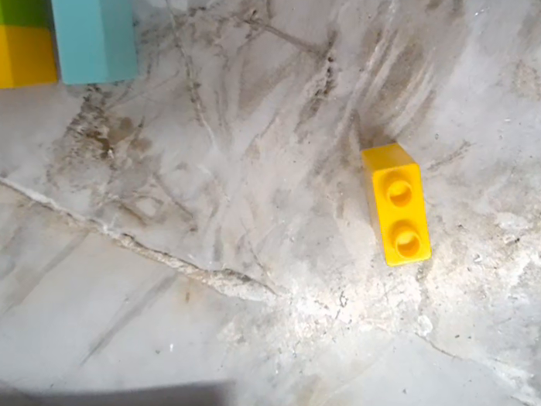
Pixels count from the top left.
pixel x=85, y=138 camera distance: 21.4 centimeters
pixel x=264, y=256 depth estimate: 22.1 centimeters
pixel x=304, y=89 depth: 20.2 centimeters
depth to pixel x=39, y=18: 18.8 centimeters
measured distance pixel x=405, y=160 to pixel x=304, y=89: 5.1 centimeters
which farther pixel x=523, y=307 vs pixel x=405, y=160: Pixel x=523, y=307
